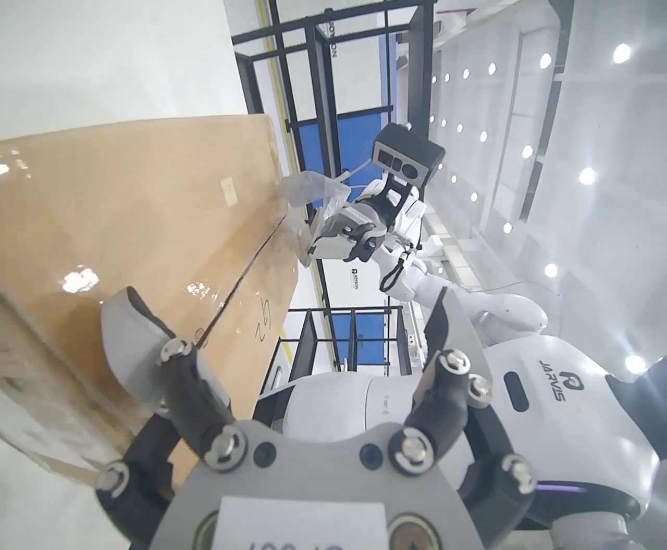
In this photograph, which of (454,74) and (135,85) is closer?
(135,85)

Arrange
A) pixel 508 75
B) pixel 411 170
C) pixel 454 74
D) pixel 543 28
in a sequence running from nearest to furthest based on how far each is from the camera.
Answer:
1. pixel 411 170
2. pixel 543 28
3. pixel 508 75
4. pixel 454 74

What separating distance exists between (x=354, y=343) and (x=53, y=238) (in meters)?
1.701

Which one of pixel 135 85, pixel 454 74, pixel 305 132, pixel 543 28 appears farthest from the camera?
pixel 454 74

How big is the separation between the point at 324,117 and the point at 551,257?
4.840 metres

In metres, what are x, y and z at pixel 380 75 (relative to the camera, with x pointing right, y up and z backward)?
(0.603, 2.000, -2.357)

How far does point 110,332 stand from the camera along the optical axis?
78 millimetres

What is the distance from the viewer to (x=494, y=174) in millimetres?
4604

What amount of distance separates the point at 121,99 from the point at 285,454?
1.270 ft

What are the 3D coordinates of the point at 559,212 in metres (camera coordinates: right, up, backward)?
(3.785, 1.060, -3.696)

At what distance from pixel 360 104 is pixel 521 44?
12.519 feet

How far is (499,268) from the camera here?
423.3 cm

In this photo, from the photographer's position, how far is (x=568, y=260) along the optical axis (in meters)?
3.697

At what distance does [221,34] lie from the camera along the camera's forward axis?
0.466 meters

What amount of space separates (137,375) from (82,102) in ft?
1.009

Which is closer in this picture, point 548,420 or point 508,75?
point 548,420

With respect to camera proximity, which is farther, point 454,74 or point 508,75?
point 454,74

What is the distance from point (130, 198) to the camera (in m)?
0.109

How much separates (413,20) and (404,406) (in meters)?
1.142

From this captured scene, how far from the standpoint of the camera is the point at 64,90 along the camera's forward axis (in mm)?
203

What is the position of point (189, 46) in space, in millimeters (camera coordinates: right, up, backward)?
(-207, 375, -373)

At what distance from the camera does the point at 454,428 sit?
0.205 ft

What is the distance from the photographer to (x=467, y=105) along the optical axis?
4854 millimetres
